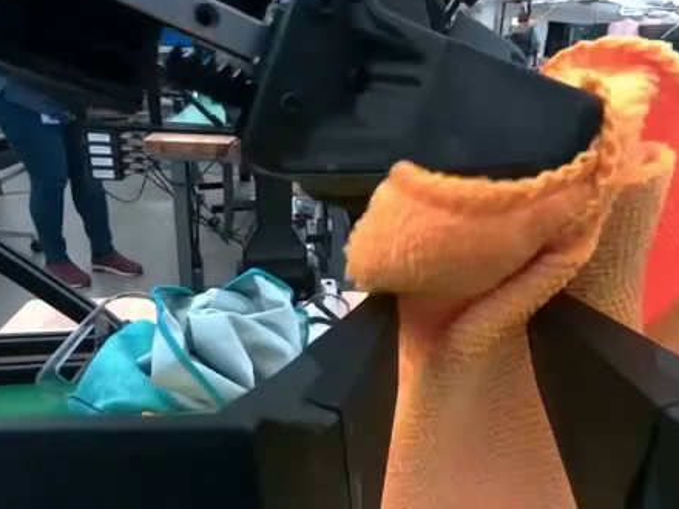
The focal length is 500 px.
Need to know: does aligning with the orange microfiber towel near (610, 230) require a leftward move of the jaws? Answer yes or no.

no

